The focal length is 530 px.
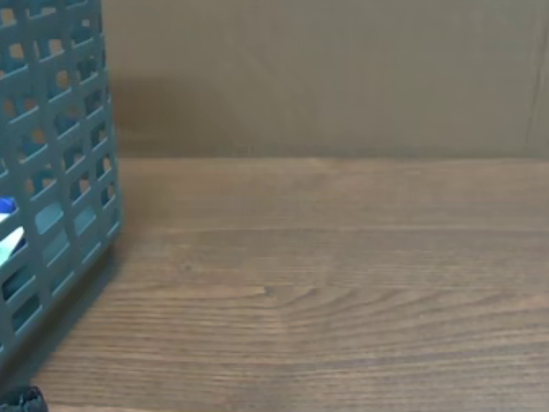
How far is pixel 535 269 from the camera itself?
39.9cm

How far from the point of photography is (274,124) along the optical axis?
63.0 centimetres

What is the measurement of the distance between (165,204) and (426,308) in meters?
0.292

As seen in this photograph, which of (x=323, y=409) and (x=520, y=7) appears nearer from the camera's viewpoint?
(x=323, y=409)

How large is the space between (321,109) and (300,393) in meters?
0.374

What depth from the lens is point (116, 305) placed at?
0.405m

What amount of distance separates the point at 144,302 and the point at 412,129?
0.361 metres

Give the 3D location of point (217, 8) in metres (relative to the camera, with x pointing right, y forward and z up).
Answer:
(-0.059, 0.580, 0.210)

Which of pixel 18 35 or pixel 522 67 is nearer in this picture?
pixel 18 35

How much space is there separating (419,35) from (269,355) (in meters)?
0.381

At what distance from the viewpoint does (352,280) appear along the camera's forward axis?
0.407 metres

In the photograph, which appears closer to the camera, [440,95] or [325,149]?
[440,95]

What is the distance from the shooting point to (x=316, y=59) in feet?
1.920

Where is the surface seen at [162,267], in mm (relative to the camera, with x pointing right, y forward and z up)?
(-92, 445, -52)

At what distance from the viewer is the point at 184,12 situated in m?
0.588

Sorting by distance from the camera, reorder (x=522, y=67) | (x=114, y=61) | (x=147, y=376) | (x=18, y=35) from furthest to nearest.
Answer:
(x=114, y=61), (x=522, y=67), (x=147, y=376), (x=18, y=35)

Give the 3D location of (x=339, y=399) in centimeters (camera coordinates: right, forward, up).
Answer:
(3.9, 30.5, -11.4)

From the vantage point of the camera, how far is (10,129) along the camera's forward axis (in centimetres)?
29.0

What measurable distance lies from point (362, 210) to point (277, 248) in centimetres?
9.8

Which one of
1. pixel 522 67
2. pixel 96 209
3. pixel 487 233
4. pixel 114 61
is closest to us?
pixel 96 209

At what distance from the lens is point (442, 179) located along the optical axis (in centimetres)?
55.1

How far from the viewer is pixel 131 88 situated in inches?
25.27

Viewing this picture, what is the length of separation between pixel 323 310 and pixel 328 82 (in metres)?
0.304
